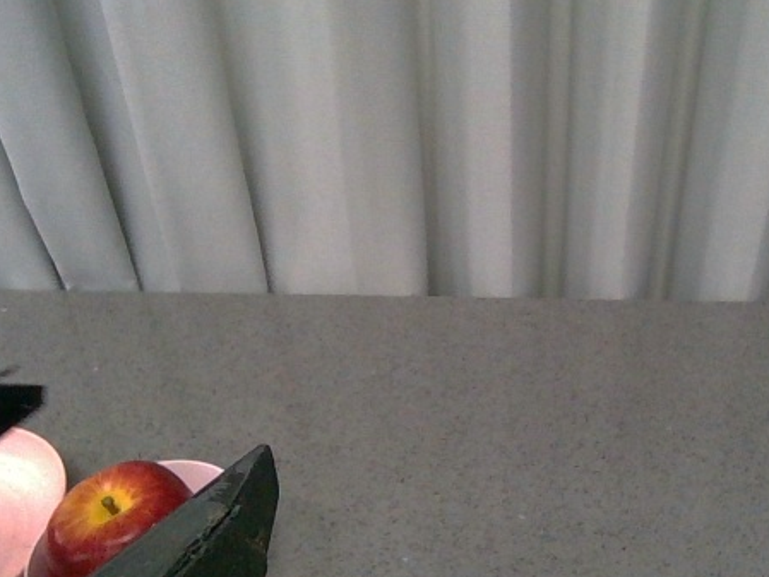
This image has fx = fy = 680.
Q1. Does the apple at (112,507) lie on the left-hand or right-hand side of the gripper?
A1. left

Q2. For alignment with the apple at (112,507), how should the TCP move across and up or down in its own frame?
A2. left by 0.21 m, down by 0.20 m

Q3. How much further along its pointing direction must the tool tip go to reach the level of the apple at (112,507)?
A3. 0.18 m

